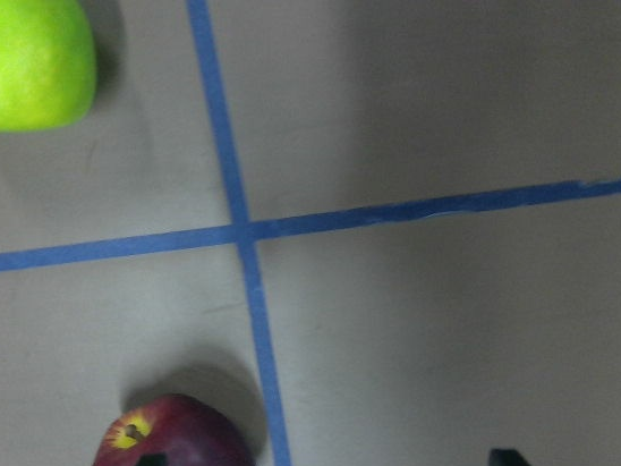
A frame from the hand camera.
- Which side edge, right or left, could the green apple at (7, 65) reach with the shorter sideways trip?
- left
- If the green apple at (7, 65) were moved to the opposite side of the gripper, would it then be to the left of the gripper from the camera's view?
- no
